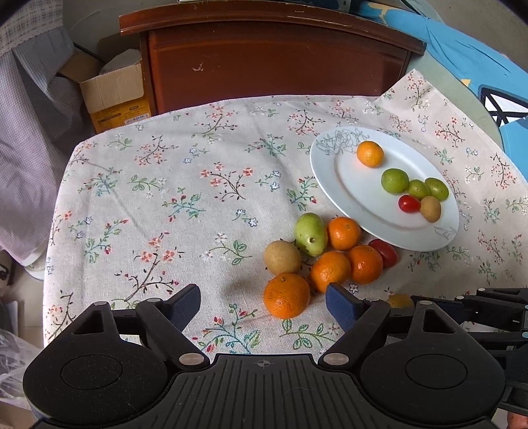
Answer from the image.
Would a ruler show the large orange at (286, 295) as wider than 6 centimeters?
No.
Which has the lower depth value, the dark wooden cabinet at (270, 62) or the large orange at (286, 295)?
The large orange.
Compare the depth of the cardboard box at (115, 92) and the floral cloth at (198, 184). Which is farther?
The cardboard box.
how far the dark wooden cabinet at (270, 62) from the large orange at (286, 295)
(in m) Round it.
0.31 meters.
